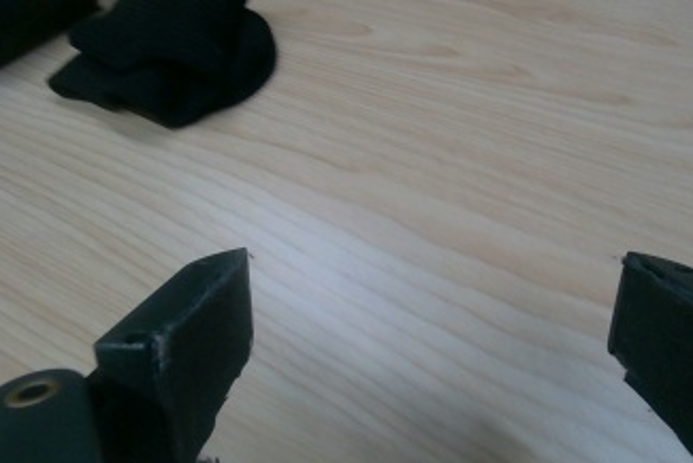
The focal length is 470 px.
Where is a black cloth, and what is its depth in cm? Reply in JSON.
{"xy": [178, 58], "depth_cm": 19.5}
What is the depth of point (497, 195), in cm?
17.8
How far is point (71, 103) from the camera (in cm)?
21.7
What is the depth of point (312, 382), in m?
0.137
